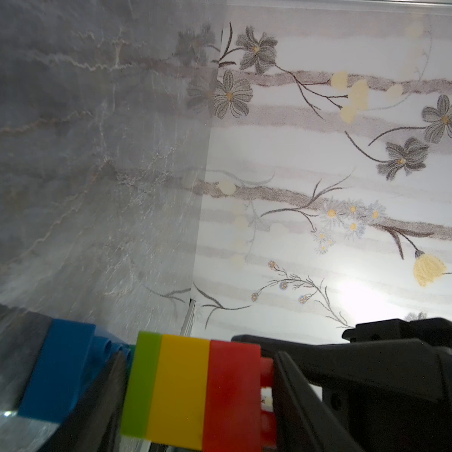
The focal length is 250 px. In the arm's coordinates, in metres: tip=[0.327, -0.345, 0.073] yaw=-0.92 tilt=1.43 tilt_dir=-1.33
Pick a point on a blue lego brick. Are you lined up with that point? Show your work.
Blue lego brick: pixel (78, 347)
Where the gripper would land if lowered straight down: (88, 347)
Offset right in the picture ≈ 0.000 m
Offset up in the picture ≈ -0.001 m
Picture right, in the arm's axes = (cos(yaw), sin(yaw)) = (cos(-0.92), sin(-0.92)) = (0.606, -0.796)
Picture up, in the arm's axes = (-sin(yaw), cos(yaw)) = (0.796, 0.606)
Move = offset right × picture right + offset up × picture up = 0.000 × (0.606, -0.796) + (-0.001) × (0.796, 0.606) = (-0.001, -0.001) m
Target = tip + move = (0.327, -0.345) + (-0.001, -0.001) = (0.326, -0.346) m
Distance to move = √((-0.001)² + (-0.001)²) = 0.001 m
Lined up (within 0.02 m)? 0.001 < 0.02, so yes
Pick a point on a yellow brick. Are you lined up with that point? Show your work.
Yellow brick: pixel (181, 379)
Where the gripper would land if lowered straight down: (88, 347)
Offset right in the picture ≈ -0.005 m (as if seen from straight overhead; perspective puts the point's pixel right of the landing spot)
Offset up in the picture ≈ 0.004 m
Picture right, in the arm's axes = (cos(yaw), sin(yaw)) = (cos(-0.92), sin(-0.92)) = (0.606, -0.796)
Picture up, in the arm's axes = (-sin(yaw), cos(yaw)) = (0.796, 0.606)
Move = offset right × picture right + offset up × picture up = -0.005 × (0.606, -0.796) + 0.004 × (0.796, 0.606) = (0.000, 0.006) m
Target = tip + move = (0.327, -0.345) + (0.000, 0.006) = (0.327, -0.339) m
Distance to move = √(0.000² + 0.006²) = 0.006 m
Lined up (within 0.02 m)? 0.006 < 0.02, so yes
